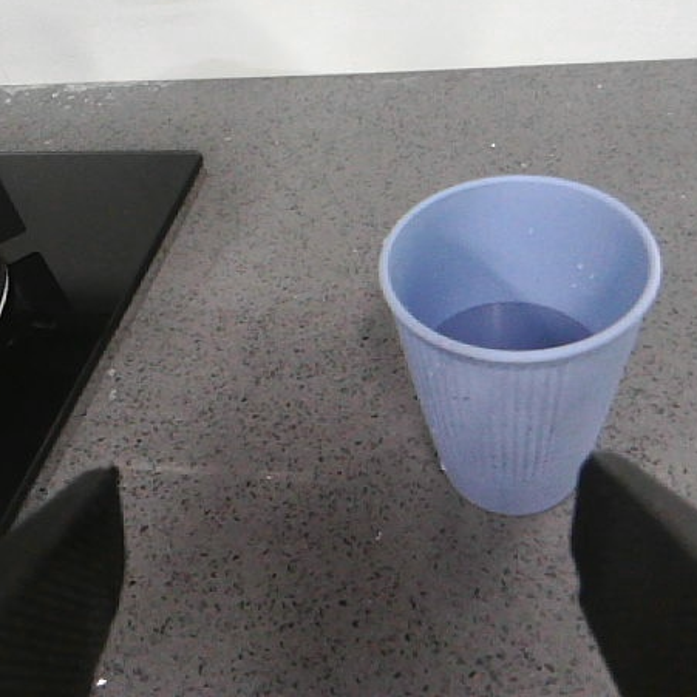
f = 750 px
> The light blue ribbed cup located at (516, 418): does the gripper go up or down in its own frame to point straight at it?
down
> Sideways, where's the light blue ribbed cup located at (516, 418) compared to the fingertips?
right by 50 millimetres
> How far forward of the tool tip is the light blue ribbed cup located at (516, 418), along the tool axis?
100 millimetres
